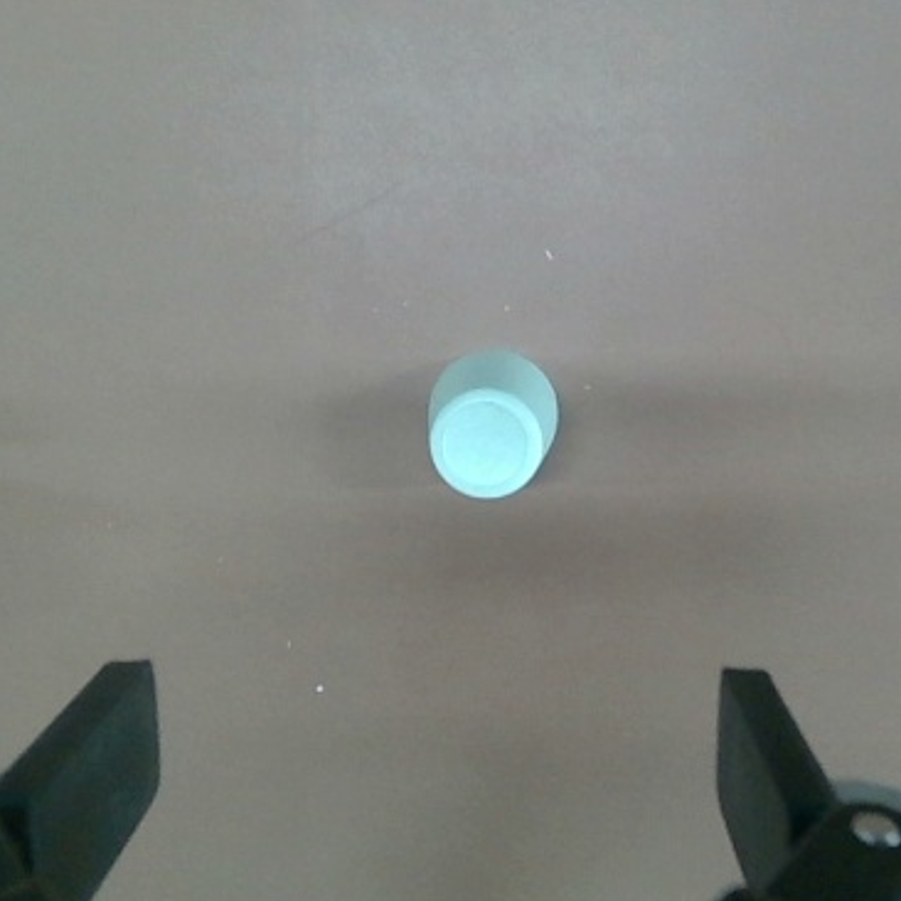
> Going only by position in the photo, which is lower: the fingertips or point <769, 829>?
point <769, 829>
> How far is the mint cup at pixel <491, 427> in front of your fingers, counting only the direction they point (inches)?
12
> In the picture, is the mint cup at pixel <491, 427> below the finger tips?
no
